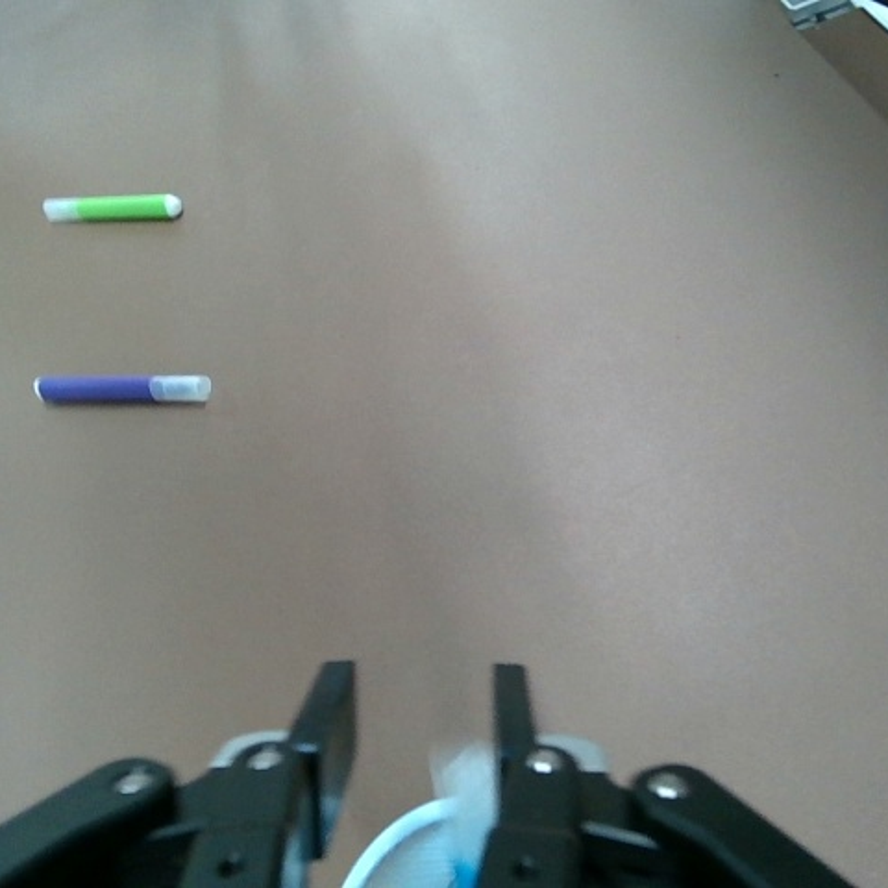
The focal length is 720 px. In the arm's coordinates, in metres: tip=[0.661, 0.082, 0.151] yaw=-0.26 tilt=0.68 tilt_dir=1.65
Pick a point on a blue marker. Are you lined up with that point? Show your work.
Blue marker: pixel (467, 814)
Where the gripper would land if it went straight down: (542, 771)
Error right in the image ~ -0.004 m
Error up in the image ~ -0.020 m
Image right, in the arm's axes = (cos(yaw), sin(yaw)) = (cos(-0.26), sin(-0.26)) = (0.966, -0.257)
Image up, in the arm's axes = (-sin(yaw), cos(yaw)) = (0.257, 0.966)
Move = error right * image right + error up * image up = -0.004 * (0.966, -0.257) + (-0.020) * (0.257, 0.966) = (-0.009, -0.018) m
Goal = tip + move = (0.661, 0.082) + (-0.009, -0.018) = (0.652, 0.064) m
Length of the move = sqrt((-0.009)**2 + (-0.018)**2) = 0.02012 m
Lined up (within 0.02 m)? 0.02012 >= 0.02, so no
